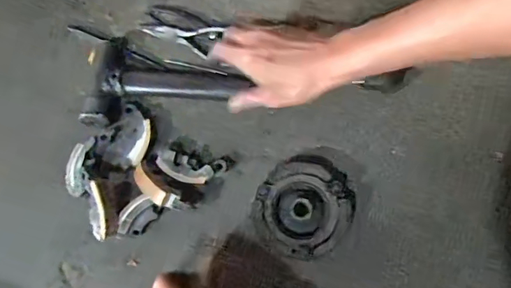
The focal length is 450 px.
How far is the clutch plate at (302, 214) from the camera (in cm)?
48.2
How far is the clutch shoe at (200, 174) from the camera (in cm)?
49.6
